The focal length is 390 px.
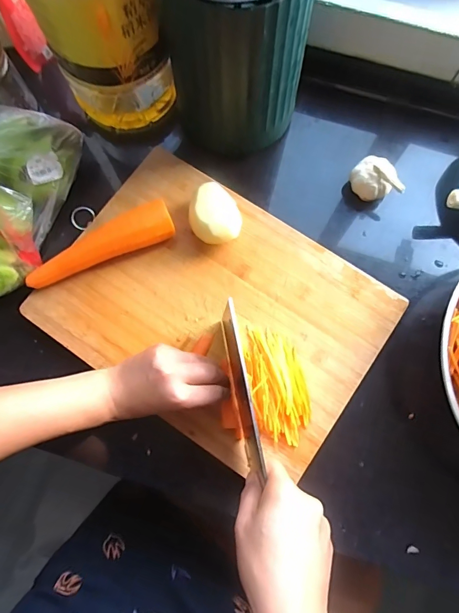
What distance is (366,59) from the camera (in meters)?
0.531

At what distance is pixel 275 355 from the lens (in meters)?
0.437

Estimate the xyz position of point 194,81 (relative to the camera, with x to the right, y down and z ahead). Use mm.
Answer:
(-40, -253, 442)

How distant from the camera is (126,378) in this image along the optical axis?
0.388 m

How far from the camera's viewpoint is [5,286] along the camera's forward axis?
1.468 feet

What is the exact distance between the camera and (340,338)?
0.456m

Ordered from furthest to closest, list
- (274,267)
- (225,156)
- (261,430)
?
(225,156)
(274,267)
(261,430)

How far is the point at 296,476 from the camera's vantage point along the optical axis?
42.1cm

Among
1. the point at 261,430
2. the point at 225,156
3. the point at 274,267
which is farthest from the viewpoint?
the point at 225,156

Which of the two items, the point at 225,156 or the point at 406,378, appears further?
the point at 225,156

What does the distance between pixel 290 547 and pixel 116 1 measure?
20.20 inches

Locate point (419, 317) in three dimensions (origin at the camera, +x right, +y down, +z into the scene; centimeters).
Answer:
(23.3, 1.4, 48.1)

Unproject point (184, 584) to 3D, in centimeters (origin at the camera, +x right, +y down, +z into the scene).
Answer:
(-5.7, 35.0, 49.6)

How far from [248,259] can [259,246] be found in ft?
0.074

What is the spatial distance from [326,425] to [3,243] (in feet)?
1.338

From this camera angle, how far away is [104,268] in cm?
47.4

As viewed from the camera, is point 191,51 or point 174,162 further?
point 174,162

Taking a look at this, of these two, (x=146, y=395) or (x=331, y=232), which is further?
(x=331, y=232)

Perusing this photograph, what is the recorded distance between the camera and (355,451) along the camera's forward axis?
0.444 meters

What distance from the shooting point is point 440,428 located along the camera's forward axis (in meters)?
0.454

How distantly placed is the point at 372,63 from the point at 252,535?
58.5 centimetres

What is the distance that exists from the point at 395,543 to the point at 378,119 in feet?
1.770

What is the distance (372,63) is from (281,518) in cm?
56.7
